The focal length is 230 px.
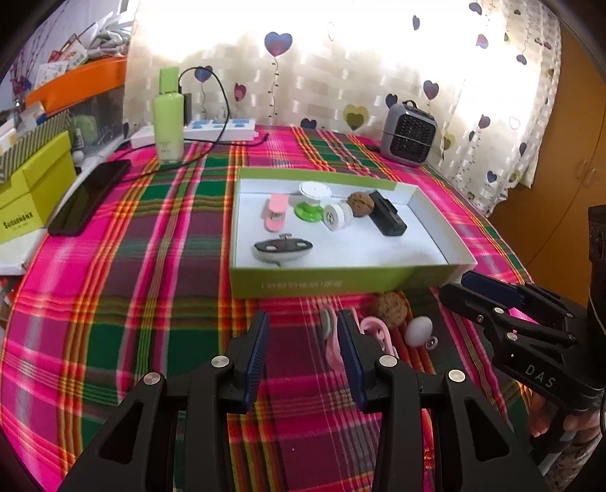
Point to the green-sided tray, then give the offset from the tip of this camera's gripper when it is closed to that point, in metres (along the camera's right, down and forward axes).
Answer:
(321, 282), offset (0.014, -0.017, 0.036)

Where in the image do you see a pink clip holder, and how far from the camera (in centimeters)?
[275, 212], 20.6 centimeters

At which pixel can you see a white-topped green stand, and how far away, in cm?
[312, 201], 22.9 cm

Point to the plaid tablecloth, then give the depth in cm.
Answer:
(159, 265), 17.4 cm

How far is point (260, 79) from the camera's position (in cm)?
41.3

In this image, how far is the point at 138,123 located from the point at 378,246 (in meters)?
0.593

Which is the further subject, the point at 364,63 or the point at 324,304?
the point at 364,63

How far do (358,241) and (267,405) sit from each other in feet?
0.579

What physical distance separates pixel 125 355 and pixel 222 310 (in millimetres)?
83

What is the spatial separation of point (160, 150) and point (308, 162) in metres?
0.233

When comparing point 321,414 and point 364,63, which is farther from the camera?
point 364,63

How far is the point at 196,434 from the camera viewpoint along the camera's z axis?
4.4 centimetres

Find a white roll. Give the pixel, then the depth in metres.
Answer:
[335,218], 0.225 metres

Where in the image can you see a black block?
(387, 218)

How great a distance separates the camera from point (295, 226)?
0.765ft

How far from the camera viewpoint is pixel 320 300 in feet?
0.590

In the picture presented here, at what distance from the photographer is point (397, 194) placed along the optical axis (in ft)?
0.969

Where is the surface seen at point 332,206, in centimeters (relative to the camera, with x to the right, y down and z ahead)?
(2.9, -5.0, 22.4)

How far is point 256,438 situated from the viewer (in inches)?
4.12

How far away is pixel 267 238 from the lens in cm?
21.6

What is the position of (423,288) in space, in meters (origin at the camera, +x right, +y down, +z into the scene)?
(0.118, 0.030, 0.206)

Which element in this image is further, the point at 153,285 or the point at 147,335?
the point at 153,285

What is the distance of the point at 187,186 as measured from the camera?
25.6 centimetres
